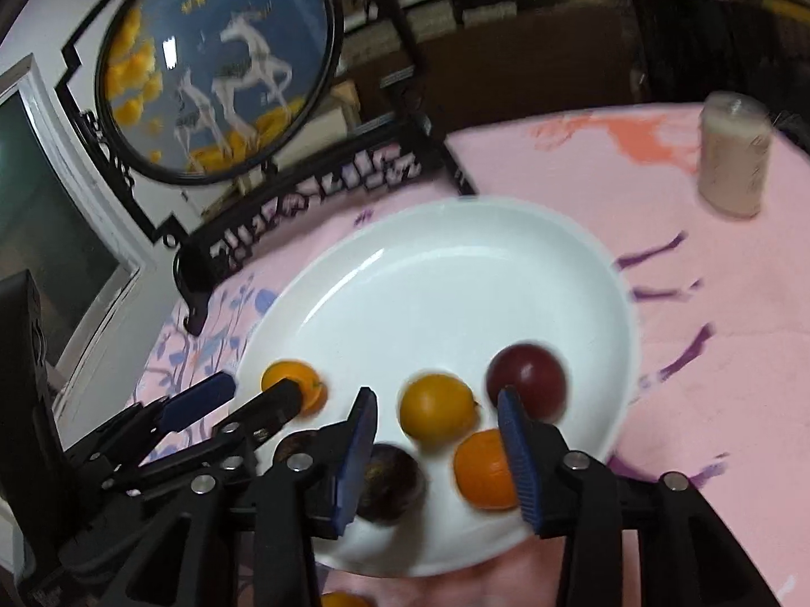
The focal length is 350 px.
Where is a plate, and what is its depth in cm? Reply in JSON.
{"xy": [445, 291], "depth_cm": 24.5}
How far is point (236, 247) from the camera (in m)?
0.387
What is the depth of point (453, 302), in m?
0.236
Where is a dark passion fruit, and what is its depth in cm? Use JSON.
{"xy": [392, 484], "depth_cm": 13.9}
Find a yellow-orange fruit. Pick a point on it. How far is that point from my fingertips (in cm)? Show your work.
Where the fingertips would meet: at (443, 403), depth ≈ 12.9 cm
Yellow-orange fruit: at (440, 406), depth ≈ 14.8 cm
Ahead = object depth - fingertip depth = 14.8 - 12.9 = 1.9 cm
Right of the fingertips ≈ -0.1 cm
Down from the fingertips ≈ 0.6 cm
Total distance = √(ahead² + right² + down²) = √(1.9² + (-0.1)² + 0.6²) = 2.0 cm
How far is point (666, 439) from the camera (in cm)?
13.3
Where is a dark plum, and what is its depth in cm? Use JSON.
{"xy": [527, 380], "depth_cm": 14.2}
